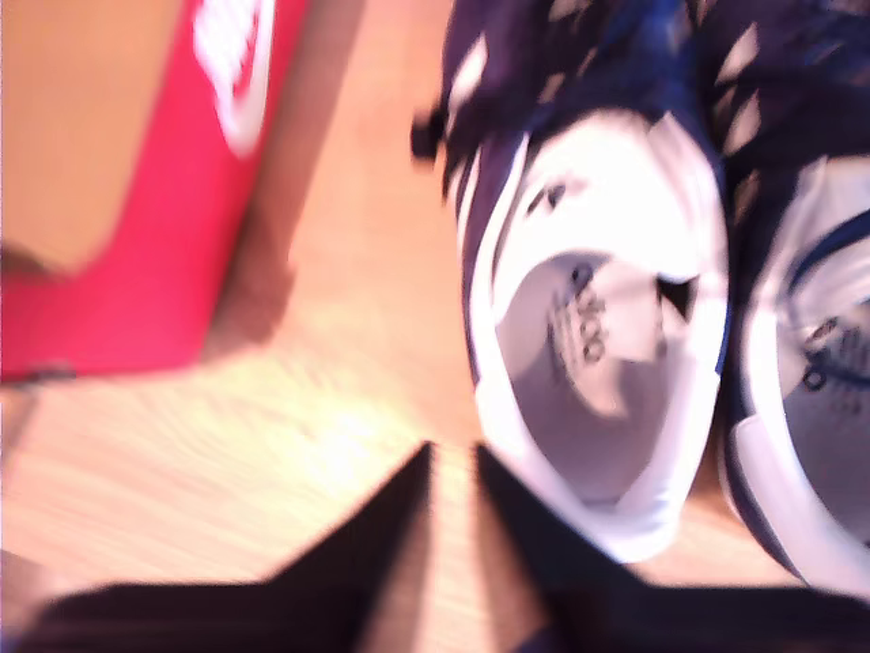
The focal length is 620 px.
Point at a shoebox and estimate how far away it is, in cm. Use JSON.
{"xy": [140, 105], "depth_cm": 30.3}
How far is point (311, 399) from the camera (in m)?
0.286
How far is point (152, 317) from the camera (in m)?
0.249
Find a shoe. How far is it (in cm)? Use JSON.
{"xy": [581, 176], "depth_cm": 17.9}
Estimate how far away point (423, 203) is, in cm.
28.2
